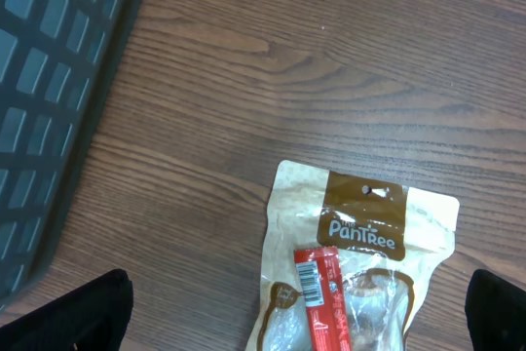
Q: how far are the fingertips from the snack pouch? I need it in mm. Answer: around 179 mm
